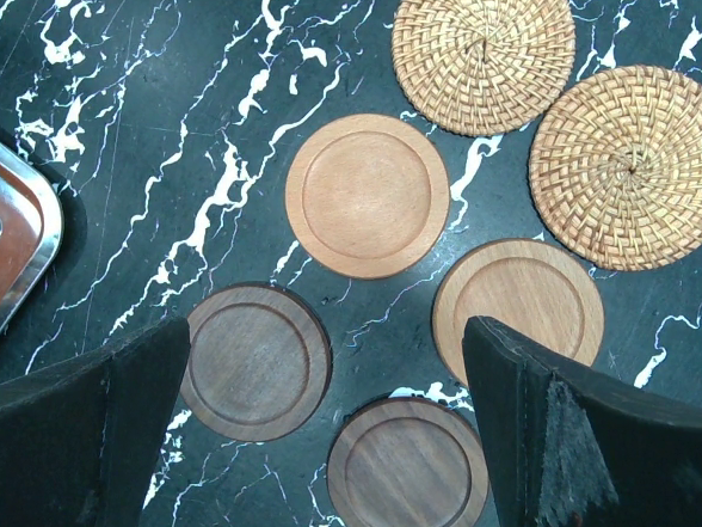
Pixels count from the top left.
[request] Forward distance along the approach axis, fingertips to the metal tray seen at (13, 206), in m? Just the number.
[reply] 0.127
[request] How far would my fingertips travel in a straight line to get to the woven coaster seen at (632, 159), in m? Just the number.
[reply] 0.199
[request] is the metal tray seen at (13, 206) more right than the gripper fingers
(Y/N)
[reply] N
